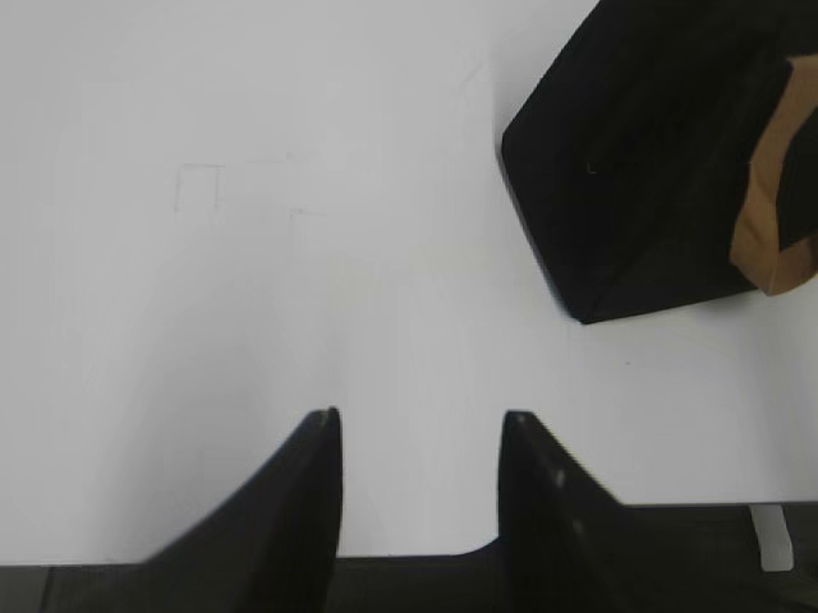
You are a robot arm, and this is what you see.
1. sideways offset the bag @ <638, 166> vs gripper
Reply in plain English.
My estimate is 115 mm right.
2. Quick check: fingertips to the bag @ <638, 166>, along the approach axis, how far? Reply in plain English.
233 mm from the fingertips.
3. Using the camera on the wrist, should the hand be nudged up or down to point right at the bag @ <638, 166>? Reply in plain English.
Shift up.
